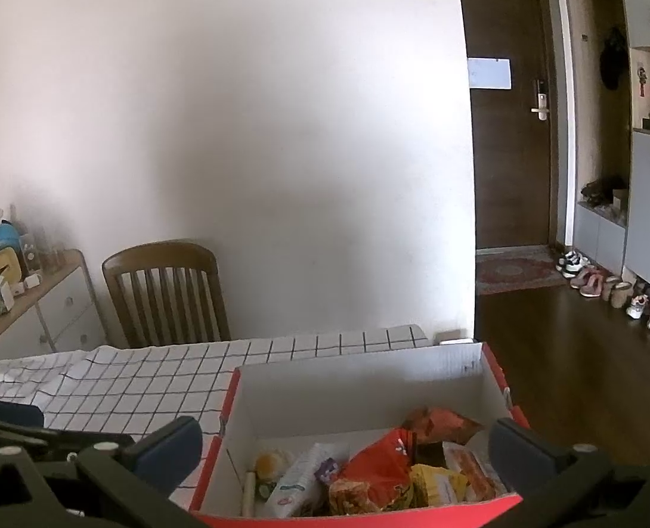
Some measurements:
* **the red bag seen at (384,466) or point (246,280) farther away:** Point (246,280).
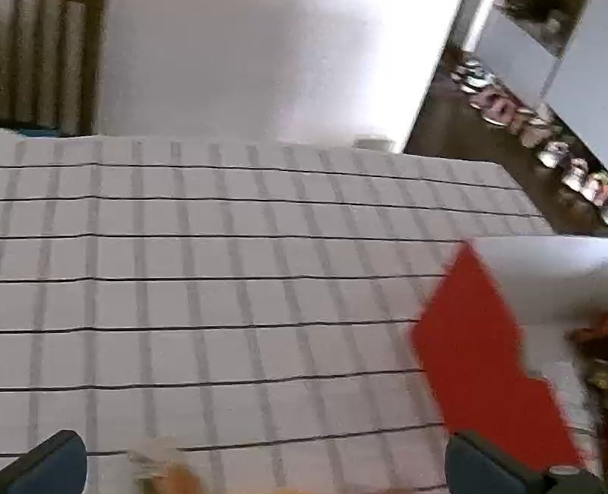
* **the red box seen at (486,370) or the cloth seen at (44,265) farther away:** The cloth.
